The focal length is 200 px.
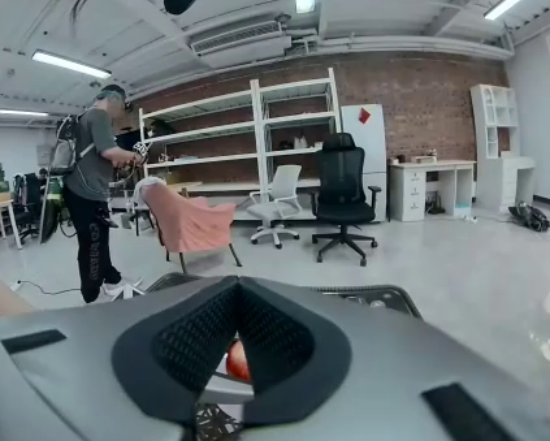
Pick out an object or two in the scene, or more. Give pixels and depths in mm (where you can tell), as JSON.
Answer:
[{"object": "pink chair", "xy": [194, 215], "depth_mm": 1257}, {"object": "person", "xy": [94, 202]}, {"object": "apple", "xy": [237, 363]}]

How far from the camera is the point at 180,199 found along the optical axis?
3.785 feet

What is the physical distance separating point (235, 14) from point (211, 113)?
57.37 inches

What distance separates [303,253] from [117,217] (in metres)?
3.168

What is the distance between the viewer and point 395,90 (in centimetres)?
223.2

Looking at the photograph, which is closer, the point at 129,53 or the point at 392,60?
the point at 129,53

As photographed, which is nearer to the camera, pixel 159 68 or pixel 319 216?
pixel 319 216

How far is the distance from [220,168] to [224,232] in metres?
1.593

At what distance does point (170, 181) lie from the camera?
96.70 inches

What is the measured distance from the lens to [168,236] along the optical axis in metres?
1.300

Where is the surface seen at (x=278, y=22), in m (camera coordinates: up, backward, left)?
(2.170, -1.512, -0.148)

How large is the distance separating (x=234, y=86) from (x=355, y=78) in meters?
1.795

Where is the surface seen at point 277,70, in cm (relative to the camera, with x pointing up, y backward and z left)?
(212.8, -231.3, -11.4)

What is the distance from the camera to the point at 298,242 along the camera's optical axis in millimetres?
2131

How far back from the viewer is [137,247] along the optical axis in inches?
76.40

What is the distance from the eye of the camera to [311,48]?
2.018 metres

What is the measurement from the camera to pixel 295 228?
8.218 ft

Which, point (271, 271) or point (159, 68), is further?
point (159, 68)
